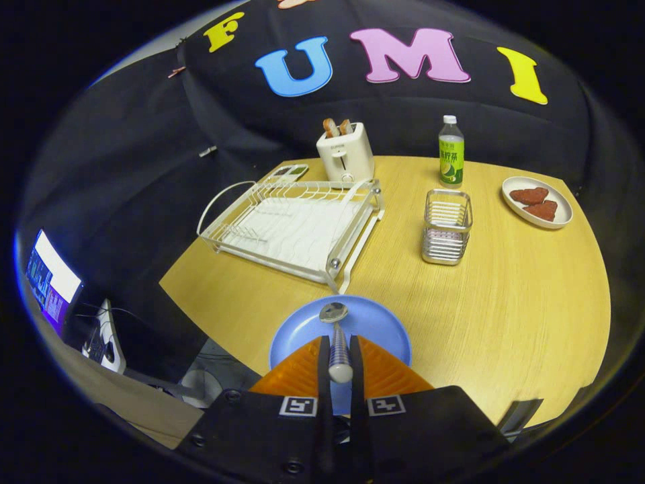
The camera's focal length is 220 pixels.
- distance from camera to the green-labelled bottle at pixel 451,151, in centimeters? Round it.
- 40cm
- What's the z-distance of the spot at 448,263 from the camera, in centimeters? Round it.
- 32cm
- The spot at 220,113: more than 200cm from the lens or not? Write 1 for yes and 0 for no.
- 0
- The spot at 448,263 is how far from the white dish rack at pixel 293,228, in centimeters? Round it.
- 35cm
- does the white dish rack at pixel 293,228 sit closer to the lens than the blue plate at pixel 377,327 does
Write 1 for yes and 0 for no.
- 0
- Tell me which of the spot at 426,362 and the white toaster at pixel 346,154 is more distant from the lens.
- The white toaster at pixel 346,154
